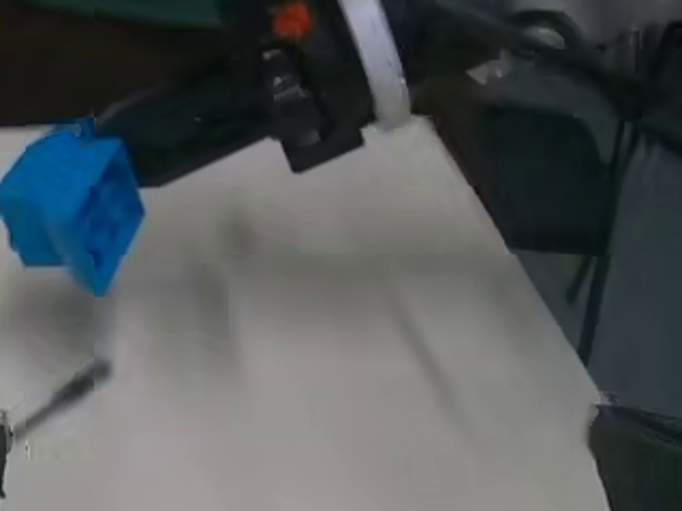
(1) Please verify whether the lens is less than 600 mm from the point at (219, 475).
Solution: Yes
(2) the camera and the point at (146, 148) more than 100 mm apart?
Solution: Yes
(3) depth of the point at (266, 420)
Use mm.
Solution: 287 mm
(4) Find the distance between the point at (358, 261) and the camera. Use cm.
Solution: 37.7 cm
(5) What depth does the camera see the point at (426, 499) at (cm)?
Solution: 26.0 cm
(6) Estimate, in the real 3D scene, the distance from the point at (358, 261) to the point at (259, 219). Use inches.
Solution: 2.3 in
